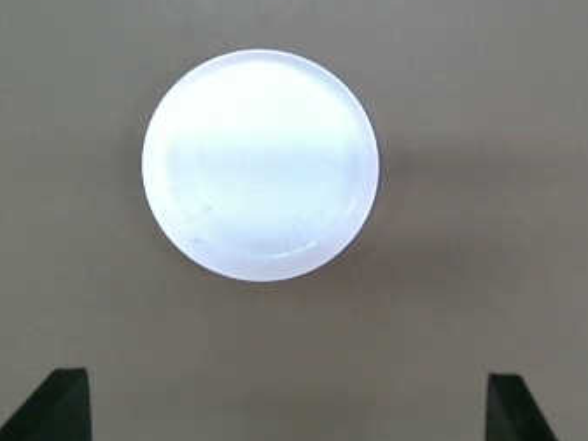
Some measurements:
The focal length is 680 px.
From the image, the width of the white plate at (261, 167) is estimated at 7.2 inches.
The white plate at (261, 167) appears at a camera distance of 21.6 inches.
